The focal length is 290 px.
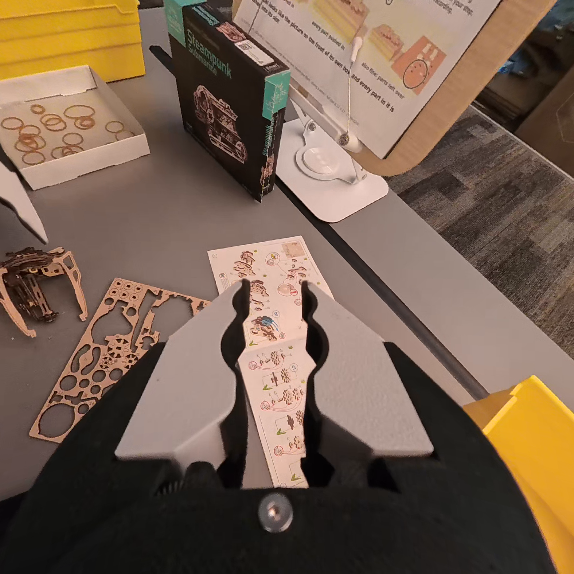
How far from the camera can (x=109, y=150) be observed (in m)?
0.42

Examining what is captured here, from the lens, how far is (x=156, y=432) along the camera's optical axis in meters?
0.06

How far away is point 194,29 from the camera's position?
36.0cm

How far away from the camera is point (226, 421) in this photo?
68mm

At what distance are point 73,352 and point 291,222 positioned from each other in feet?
1.07

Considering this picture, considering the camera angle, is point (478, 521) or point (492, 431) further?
point (492, 431)

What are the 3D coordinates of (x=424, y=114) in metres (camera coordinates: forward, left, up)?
(0.305, -0.134, 0.168)

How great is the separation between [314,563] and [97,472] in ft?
0.15

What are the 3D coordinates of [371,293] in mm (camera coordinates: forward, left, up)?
(421, -118, -11)

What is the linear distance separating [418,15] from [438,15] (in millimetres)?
18

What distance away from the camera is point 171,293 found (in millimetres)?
356

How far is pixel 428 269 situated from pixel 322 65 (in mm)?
307

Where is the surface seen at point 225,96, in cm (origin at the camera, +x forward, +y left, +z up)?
(38.2, 7.7, 23.4)

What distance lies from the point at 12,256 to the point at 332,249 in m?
0.38

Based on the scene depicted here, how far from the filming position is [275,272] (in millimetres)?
403

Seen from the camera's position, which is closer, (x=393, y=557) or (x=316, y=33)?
(x=393, y=557)

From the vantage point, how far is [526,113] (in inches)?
85.29

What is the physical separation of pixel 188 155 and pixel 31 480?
0.46 metres

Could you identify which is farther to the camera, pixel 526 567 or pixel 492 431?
pixel 492 431

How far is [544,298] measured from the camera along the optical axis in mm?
1477

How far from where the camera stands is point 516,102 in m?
2.18
